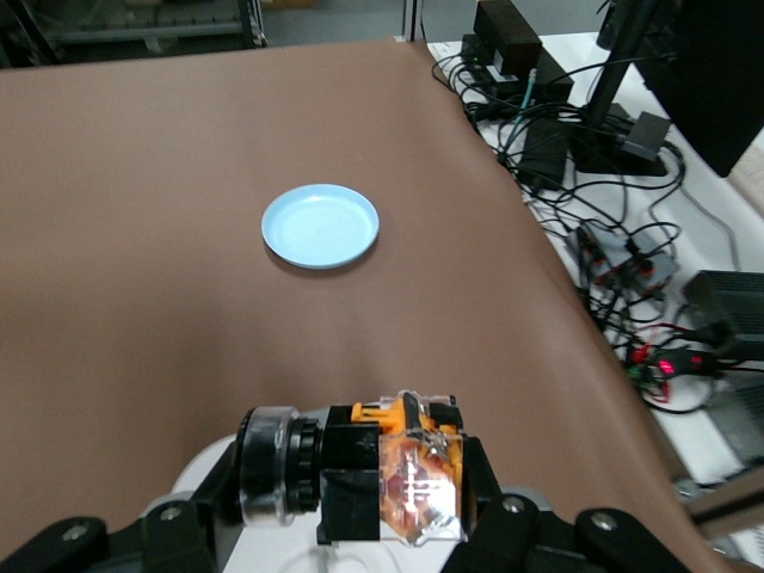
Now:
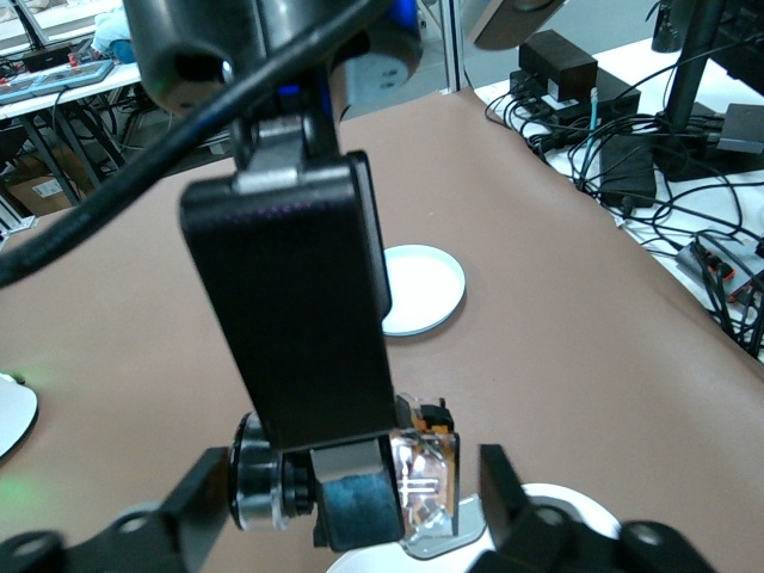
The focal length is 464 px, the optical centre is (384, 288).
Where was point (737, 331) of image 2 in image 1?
[594, 308]
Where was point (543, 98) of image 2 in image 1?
[488, 68]
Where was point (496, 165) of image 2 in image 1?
[430, 123]
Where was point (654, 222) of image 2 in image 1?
[556, 205]
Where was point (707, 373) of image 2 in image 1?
[562, 338]
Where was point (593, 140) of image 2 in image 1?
[522, 118]
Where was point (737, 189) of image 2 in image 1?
[629, 189]
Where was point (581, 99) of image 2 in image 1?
[521, 77]
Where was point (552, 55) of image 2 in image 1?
[503, 27]
